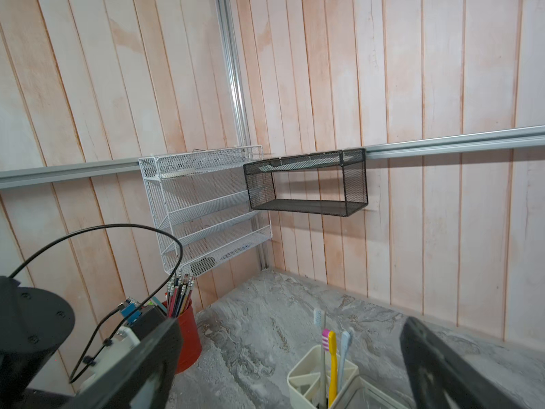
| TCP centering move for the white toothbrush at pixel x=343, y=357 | Right 6 centimetres, down 20 centimetres. |
